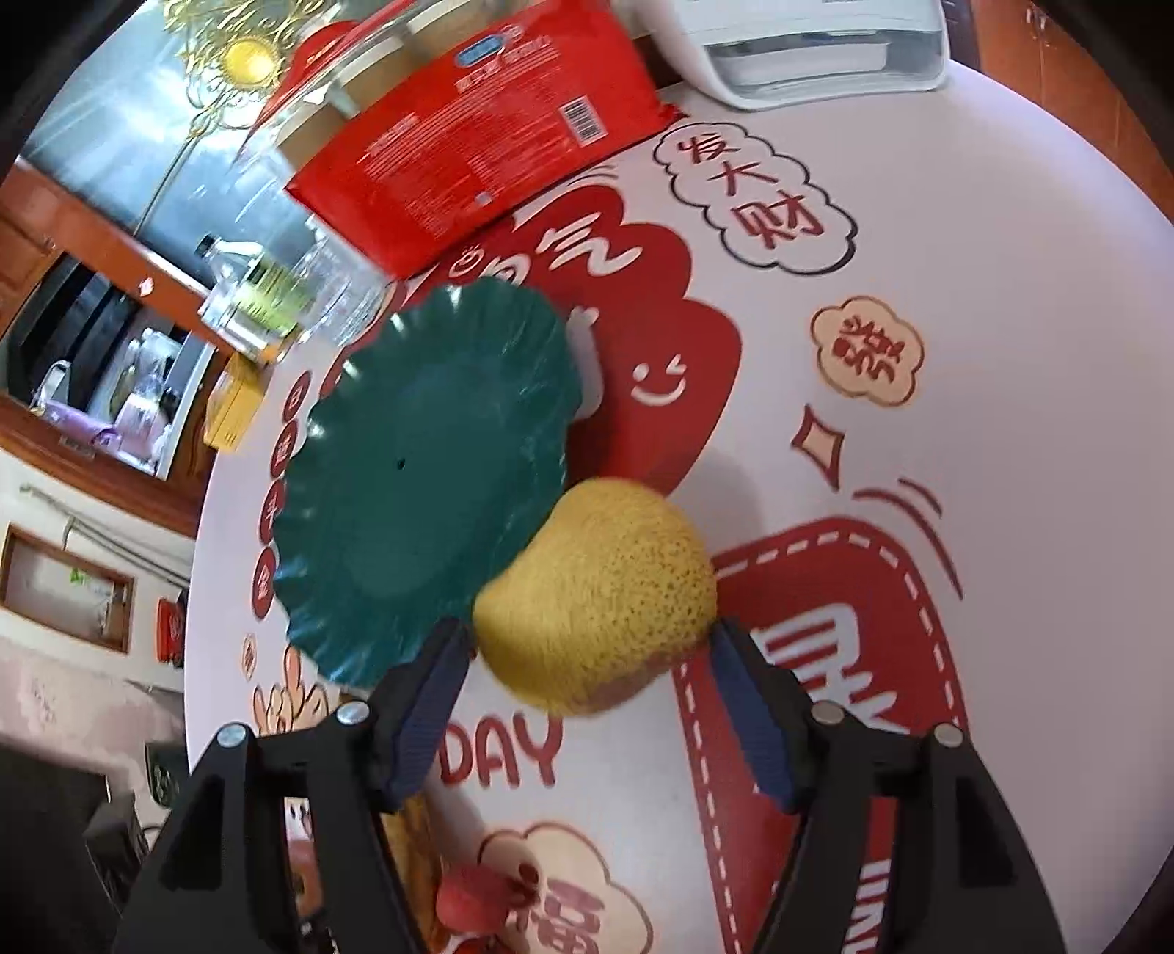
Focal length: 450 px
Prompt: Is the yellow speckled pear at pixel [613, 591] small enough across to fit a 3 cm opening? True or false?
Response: false

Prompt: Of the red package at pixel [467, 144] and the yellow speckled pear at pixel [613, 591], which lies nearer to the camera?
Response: The yellow speckled pear is the nearer one.

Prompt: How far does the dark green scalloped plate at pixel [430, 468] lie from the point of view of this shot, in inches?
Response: 8.9 in from the camera.

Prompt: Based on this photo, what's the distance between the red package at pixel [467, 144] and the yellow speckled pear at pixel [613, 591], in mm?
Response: They're about 328 mm apart.

